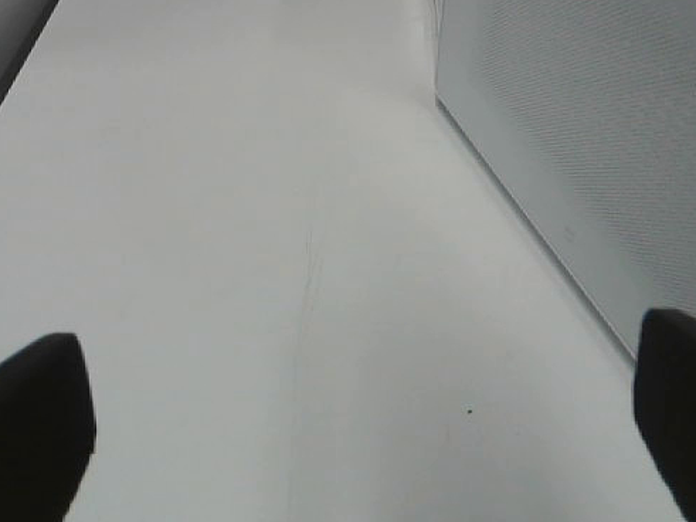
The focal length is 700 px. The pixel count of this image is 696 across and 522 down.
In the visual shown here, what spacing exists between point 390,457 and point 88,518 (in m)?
0.147

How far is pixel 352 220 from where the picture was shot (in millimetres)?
461

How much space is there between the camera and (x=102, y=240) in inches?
17.95

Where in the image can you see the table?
(272, 175)

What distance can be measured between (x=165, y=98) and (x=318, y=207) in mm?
167

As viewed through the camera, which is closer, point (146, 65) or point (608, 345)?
point (608, 345)

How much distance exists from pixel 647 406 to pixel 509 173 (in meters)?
0.356

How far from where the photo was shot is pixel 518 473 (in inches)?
14.11

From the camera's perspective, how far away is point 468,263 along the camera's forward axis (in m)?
0.437

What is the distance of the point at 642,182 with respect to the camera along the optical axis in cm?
33.1

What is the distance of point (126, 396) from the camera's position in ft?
1.276

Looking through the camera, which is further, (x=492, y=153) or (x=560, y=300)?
(x=492, y=153)

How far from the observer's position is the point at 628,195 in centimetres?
34.5

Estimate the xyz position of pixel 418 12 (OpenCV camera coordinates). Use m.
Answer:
(0.063, -0.220, 0.602)

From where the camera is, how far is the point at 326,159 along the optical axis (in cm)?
49.6

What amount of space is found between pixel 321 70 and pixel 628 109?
0.292 meters

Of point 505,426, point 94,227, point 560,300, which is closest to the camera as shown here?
point 505,426

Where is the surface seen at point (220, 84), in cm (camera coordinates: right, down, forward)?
(-10.1, -14.0, 54.8)
